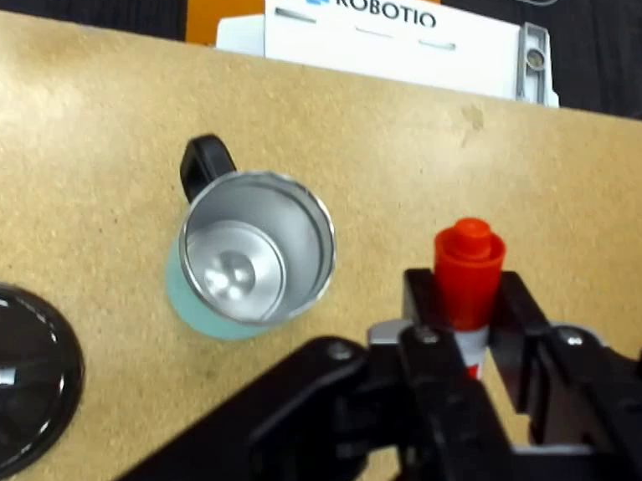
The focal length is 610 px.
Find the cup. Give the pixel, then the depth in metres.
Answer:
(238, 268), 0.371 metres

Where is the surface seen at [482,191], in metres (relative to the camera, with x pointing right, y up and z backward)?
(0.141, 0.043, -0.529)

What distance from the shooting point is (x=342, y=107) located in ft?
1.64

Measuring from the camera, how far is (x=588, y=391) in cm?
9.9

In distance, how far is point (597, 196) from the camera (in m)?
0.57

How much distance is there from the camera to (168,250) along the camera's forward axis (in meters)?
0.44

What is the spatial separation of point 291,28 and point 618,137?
16.41 inches

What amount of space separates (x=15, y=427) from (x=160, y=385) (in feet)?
0.28

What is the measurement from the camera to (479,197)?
52.6cm

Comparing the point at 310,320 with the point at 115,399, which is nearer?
the point at 115,399

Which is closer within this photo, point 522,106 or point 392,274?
point 392,274

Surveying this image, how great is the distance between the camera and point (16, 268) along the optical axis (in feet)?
1.33

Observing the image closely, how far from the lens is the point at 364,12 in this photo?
82.0 centimetres

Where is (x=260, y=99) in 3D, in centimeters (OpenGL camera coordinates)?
(-4.6, 11.0, -48.0)

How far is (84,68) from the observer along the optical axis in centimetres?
44.5

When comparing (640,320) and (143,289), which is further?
(640,320)

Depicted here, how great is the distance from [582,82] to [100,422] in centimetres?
154.8

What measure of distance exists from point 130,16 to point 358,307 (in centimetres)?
99.6
